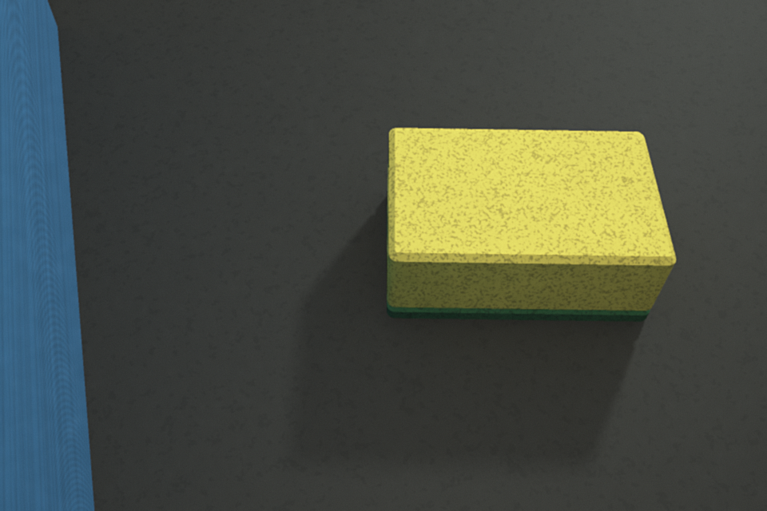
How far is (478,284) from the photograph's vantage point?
0.26 meters

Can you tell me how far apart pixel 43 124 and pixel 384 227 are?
12.6 centimetres

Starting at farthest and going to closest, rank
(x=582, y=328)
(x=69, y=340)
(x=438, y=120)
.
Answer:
(x=438, y=120) > (x=582, y=328) > (x=69, y=340)

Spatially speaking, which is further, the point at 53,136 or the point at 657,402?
the point at 53,136

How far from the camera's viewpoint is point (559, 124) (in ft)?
1.09

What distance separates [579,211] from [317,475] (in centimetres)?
11.6

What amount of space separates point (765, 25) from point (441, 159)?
0.20 metres

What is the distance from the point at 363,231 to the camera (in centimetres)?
29.7

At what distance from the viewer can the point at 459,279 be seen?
255 millimetres

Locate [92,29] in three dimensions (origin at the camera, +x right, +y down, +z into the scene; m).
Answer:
(-0.132, -0.102, 0.364)

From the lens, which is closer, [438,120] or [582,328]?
[582,328]

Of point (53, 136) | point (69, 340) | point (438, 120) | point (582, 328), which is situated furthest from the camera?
point (438, 120)

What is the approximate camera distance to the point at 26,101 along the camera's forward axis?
0.27m

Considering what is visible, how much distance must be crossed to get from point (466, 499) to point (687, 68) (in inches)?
8.76

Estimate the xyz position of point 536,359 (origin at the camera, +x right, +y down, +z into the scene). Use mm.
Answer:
(51, 34, 266)

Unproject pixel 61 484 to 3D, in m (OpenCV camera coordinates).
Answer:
(-0.082, 0.059, 0.206)

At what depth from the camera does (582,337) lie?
27.1 centimetres

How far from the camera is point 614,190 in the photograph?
10.38 inches

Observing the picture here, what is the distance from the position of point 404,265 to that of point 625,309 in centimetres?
7.8

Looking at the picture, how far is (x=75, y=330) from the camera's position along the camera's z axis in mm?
262

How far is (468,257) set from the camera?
247 mm

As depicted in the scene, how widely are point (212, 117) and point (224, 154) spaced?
2.2 cm

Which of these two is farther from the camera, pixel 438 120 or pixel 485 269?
pixel 438 120
